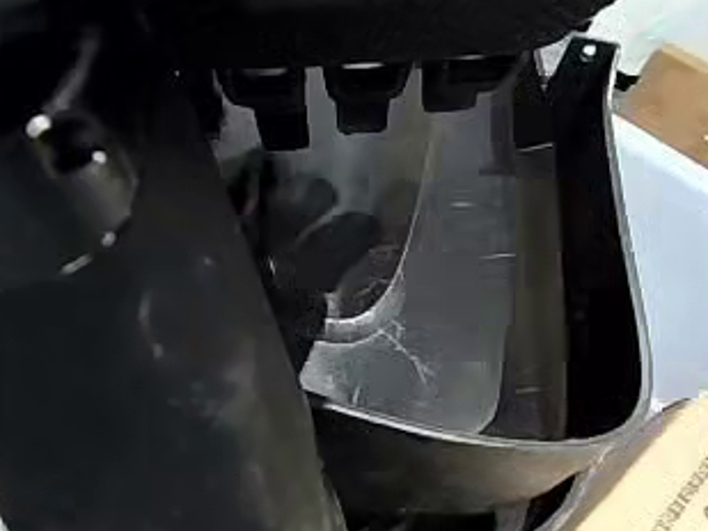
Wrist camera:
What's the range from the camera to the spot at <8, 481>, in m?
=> Approximately 0.06 meters.
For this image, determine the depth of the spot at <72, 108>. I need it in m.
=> It's 0.05 meters away.
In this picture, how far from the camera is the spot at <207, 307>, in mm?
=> Looks like 62 millimeters.
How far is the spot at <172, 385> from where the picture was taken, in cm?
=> Around 6 centimeters.
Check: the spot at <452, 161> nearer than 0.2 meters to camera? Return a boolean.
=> False
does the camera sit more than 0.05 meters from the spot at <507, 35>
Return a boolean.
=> True
